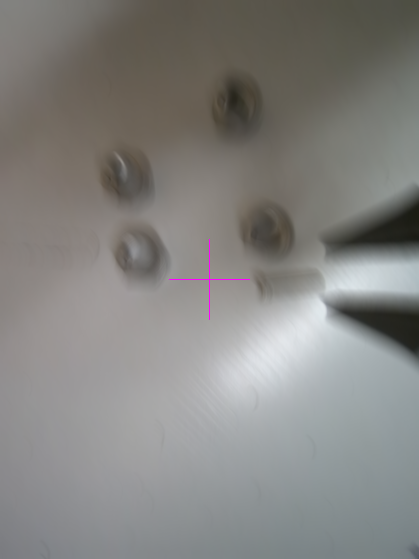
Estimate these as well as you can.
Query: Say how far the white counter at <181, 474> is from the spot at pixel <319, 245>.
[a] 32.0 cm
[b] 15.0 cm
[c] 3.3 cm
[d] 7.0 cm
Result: b
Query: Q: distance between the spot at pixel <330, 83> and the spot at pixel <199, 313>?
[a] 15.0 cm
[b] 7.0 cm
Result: a
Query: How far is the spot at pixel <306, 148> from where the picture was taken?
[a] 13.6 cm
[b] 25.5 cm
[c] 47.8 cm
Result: a
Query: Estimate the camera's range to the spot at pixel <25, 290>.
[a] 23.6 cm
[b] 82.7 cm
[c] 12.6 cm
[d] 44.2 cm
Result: c
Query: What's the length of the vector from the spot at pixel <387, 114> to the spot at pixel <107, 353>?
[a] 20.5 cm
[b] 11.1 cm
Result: a
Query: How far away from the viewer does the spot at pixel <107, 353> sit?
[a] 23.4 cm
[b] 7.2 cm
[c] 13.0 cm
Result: c
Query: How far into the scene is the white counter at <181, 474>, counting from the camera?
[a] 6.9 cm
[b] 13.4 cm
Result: b
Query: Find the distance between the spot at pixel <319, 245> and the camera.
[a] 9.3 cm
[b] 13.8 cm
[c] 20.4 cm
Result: b
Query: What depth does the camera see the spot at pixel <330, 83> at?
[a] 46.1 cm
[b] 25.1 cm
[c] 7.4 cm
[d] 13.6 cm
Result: d
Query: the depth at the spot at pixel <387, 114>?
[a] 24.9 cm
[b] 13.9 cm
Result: b
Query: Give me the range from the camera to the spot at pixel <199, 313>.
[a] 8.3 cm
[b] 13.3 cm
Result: b
